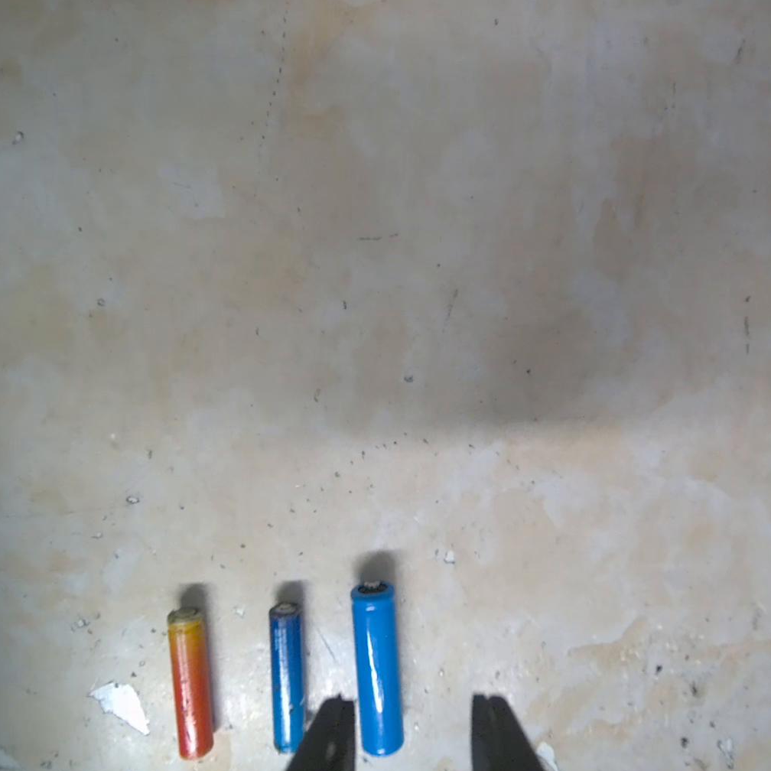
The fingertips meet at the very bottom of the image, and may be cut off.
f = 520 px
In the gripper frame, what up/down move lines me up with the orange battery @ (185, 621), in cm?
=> Down: 2.8 centimetres
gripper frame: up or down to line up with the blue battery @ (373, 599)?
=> Down
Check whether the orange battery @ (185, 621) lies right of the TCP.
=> No
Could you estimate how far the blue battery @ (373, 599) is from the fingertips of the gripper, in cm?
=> 6.2 centimetres
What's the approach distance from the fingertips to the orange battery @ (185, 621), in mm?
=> 53 millimetres
